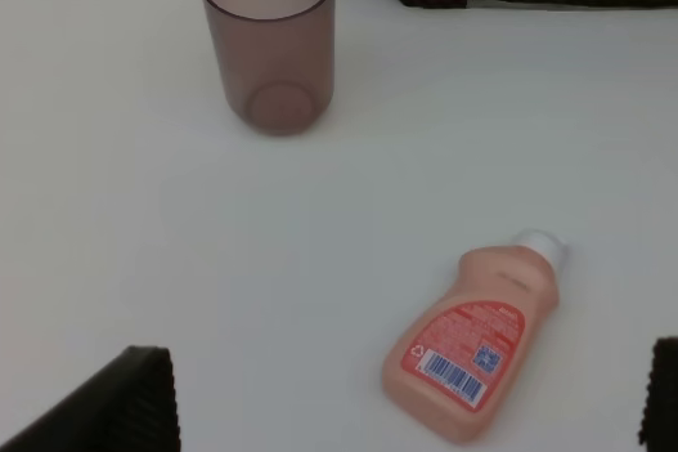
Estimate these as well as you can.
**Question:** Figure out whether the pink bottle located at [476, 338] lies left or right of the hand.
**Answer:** right

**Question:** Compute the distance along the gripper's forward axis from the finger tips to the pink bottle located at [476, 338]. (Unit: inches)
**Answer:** around 8.0 inches

